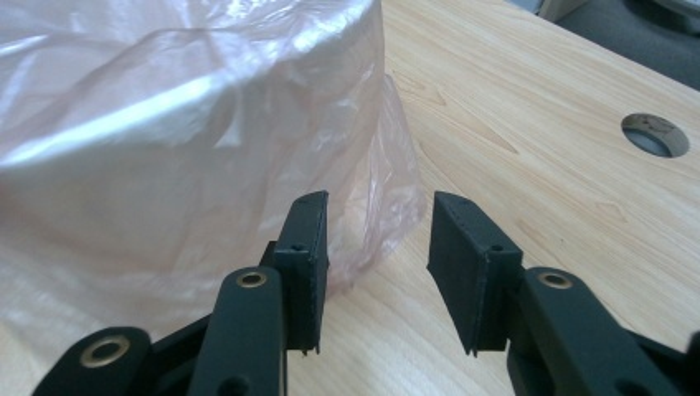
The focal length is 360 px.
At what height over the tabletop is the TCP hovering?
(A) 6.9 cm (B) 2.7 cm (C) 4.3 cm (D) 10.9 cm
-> D
